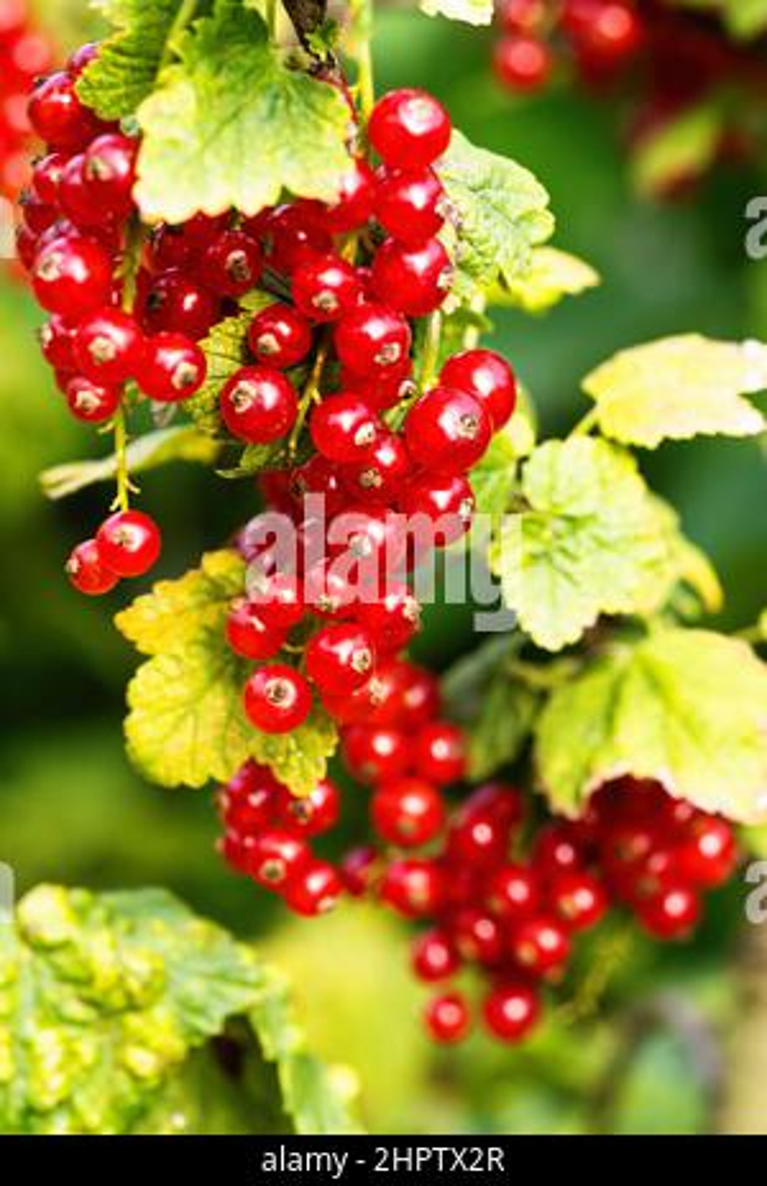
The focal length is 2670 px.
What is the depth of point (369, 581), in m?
0.301
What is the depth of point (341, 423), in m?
0.291
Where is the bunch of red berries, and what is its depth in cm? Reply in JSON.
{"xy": [543, 893], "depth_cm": 38.0}
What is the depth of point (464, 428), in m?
0.293
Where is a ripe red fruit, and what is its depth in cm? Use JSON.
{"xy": [448, 430], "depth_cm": 29.2}
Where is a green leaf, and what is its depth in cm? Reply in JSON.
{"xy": [205, 691], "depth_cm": 32.6}
